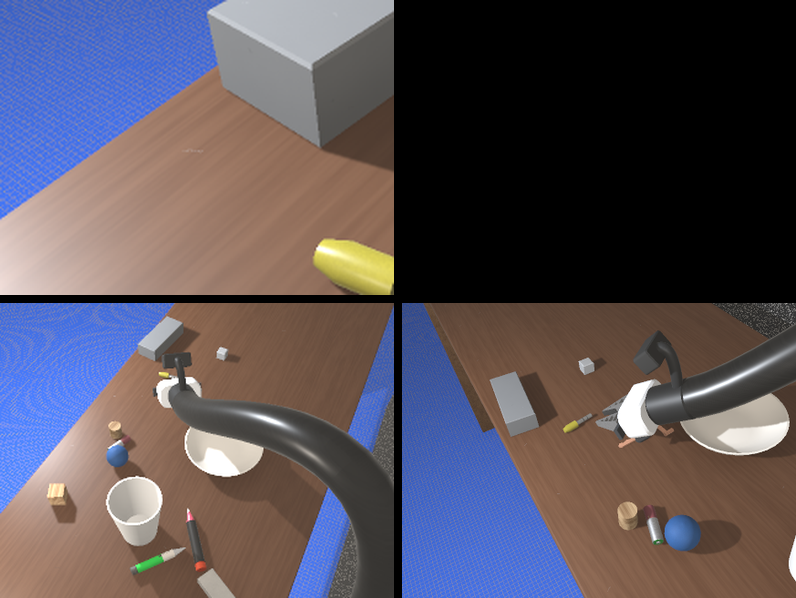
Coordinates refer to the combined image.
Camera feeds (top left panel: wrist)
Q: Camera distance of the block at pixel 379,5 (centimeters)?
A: 22.9 centimeters
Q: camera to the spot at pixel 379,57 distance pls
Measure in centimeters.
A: 22.9 centimeters
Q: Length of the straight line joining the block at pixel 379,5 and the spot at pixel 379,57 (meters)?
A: 0.016 meters
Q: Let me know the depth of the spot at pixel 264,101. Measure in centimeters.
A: 24.5 centimeters
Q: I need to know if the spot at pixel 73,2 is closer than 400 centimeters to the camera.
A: yes
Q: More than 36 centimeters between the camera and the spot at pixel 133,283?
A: no
